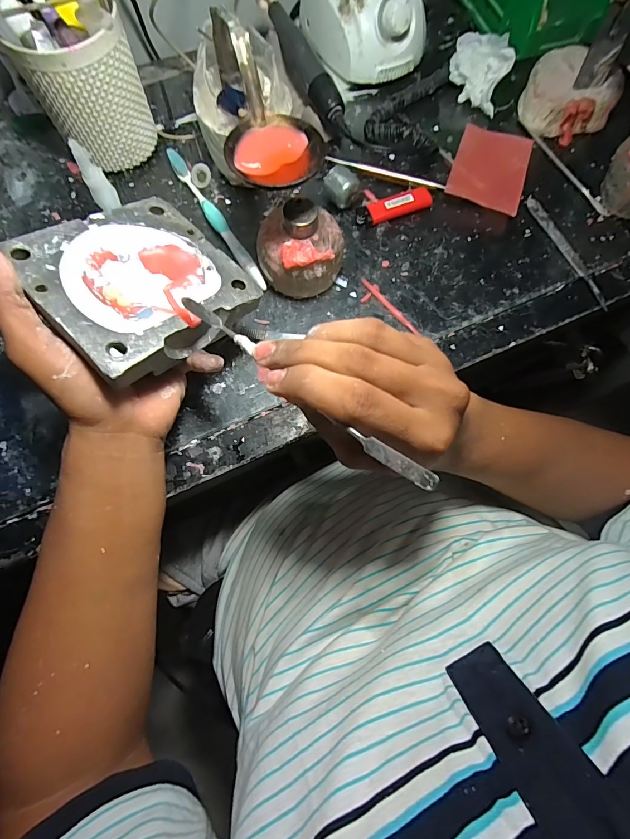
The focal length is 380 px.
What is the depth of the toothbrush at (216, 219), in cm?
38.0
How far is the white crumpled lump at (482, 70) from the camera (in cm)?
43.1
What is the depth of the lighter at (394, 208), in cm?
39.1
